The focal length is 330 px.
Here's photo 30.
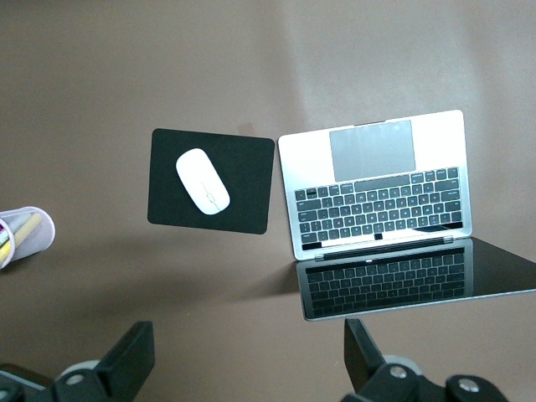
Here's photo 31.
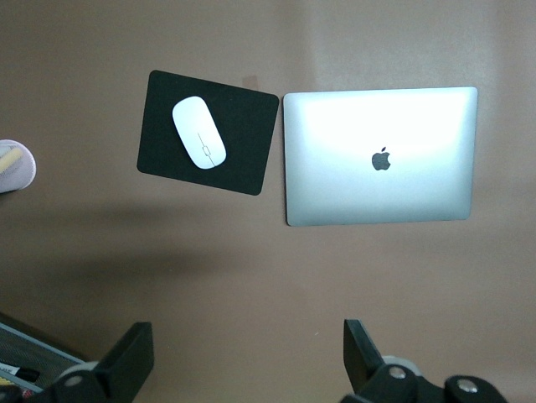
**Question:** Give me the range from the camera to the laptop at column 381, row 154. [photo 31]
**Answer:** About 51.8 centimetres

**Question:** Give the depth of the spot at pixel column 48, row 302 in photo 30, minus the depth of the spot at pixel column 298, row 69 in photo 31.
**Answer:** 7.6 centimetres

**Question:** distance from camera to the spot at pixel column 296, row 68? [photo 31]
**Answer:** About 50.1 centimetres

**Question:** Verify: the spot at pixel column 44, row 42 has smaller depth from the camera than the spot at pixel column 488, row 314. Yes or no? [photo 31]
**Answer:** Yes

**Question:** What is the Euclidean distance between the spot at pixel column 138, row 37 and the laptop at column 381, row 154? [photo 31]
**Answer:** About 41.9 centimetres

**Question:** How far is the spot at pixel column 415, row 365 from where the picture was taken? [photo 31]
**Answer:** About 58.9 centimetres

